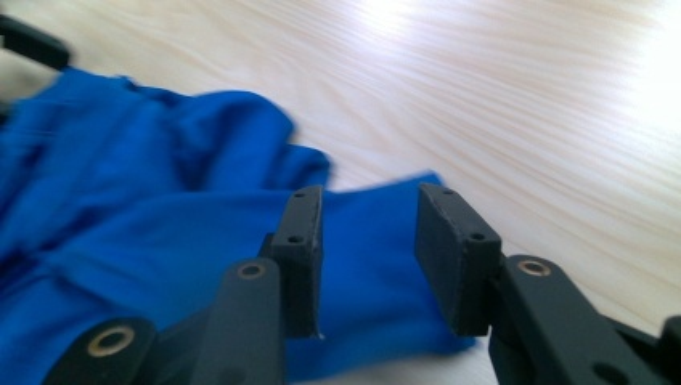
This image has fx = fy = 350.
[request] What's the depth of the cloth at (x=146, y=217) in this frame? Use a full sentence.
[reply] The distance from the camera to the cloth at (x=146, y=217) comes out to 15.3 cm.
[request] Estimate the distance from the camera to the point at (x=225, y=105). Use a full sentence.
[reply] The camera is separated from the point at (x=225, y=105) by 18.8 cm.
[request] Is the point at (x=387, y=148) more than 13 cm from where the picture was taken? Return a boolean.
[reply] true
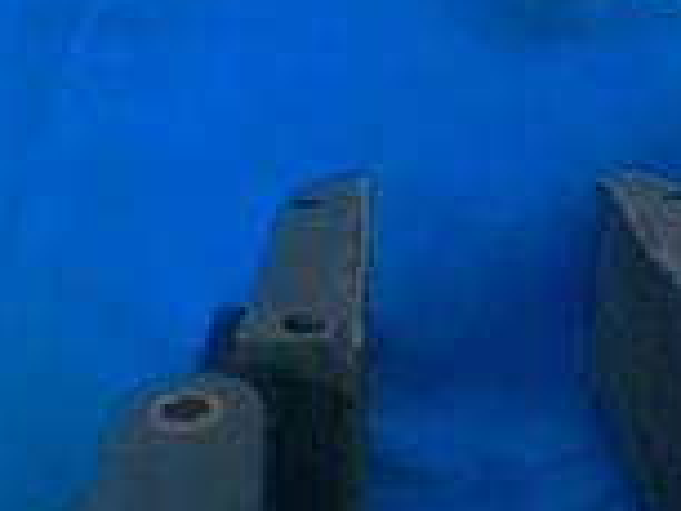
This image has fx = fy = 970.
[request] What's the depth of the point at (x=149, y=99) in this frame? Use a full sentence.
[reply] The distance from the camera to the point at (x=149, y=99) comes out to 12.2 cm.
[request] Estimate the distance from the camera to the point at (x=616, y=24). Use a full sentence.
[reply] The camera is separated from the point at (x=616, y=24) by 11.5 cm.
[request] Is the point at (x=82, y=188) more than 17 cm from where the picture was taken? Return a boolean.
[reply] false
